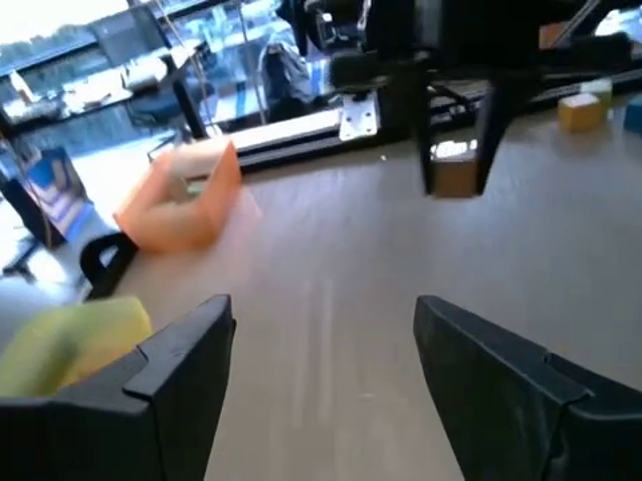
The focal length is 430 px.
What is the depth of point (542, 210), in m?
0.406
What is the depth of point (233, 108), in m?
3.212
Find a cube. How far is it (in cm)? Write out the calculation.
Position in the image: (581, 107)
Opposite edges: (581, 94), (581, 131)
Size in pixels = 131 - 94 = 37 px
True size ≈ 4.1 cm
Depth = focal length · true size / size in pixels = 430 · 4.1 / 37 = 47.6 cm
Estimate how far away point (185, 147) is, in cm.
65.5
